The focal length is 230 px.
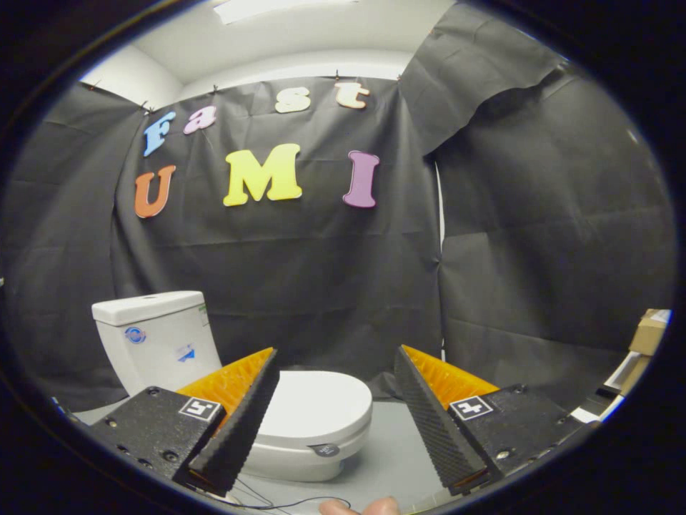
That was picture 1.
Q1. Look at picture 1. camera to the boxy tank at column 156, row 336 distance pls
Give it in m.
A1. Maybe 0.376 meters.

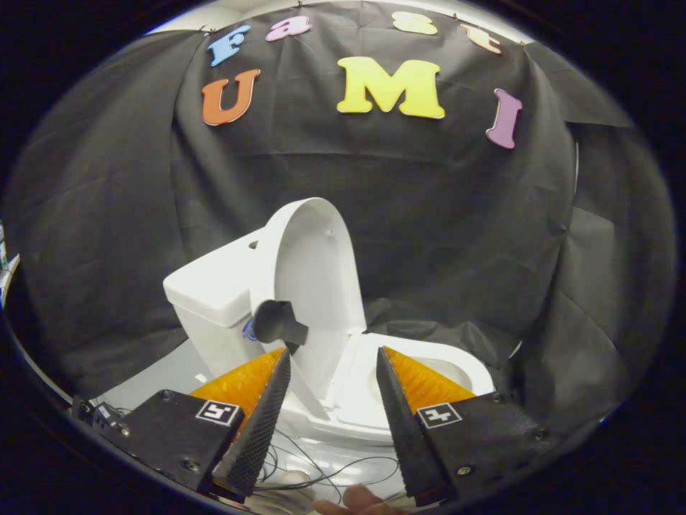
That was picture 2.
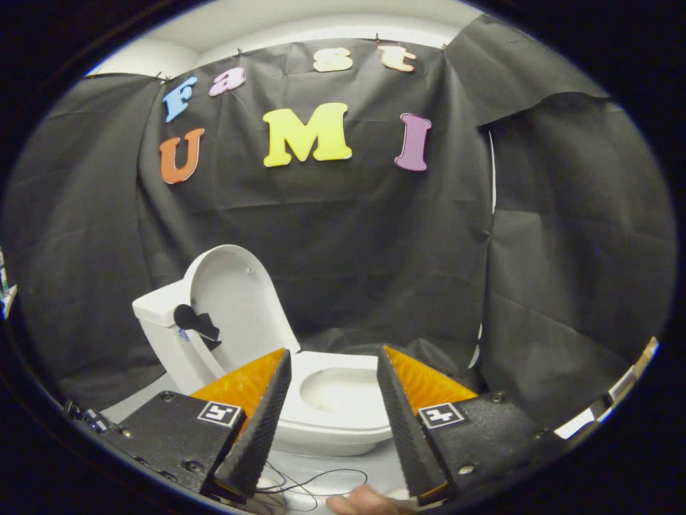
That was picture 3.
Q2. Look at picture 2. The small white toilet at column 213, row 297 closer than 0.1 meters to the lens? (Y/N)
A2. N.

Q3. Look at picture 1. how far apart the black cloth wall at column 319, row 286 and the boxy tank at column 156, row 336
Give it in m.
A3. 0.801 meters

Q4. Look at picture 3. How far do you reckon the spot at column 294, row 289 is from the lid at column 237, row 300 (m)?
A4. Approximately 0.604 meters.

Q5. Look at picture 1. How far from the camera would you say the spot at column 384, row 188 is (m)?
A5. Estimated at 1.042 meters.

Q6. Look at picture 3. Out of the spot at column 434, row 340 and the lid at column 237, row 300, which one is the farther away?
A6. The more distant is the spot at column 434, row 340.

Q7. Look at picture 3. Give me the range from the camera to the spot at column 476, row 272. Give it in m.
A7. The camera is 0.915 meters from the spot at column 476, row 272.

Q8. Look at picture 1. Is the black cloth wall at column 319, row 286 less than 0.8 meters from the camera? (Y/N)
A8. N.

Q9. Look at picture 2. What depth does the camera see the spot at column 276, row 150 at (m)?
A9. That's 0.816 meters.

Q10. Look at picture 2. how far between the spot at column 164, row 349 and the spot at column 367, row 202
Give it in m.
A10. The distance is about 1.211 meters.

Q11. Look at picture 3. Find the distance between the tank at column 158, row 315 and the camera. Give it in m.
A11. I'd estimate 0.290 meters.

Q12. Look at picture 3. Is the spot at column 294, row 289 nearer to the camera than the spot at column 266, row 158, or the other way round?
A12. The spot at column 266, row 158, I think.

